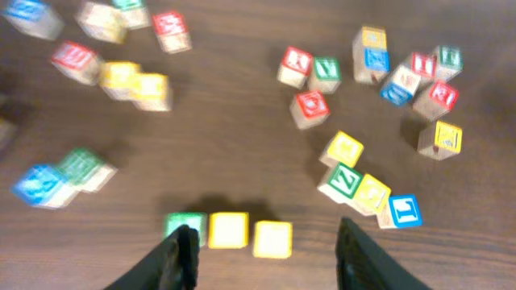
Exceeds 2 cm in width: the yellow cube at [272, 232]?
Yes.
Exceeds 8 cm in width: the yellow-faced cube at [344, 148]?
No.
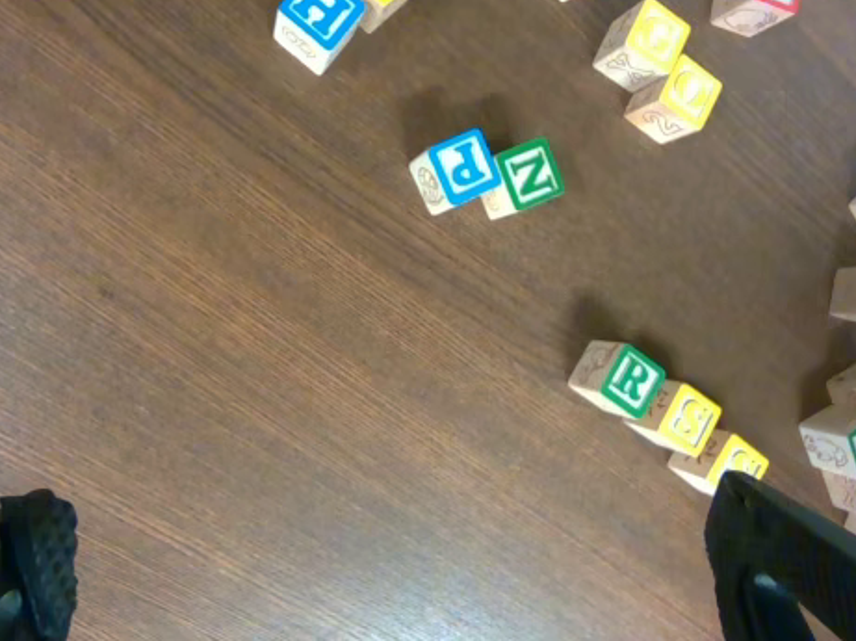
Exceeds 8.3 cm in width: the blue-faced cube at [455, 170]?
No.
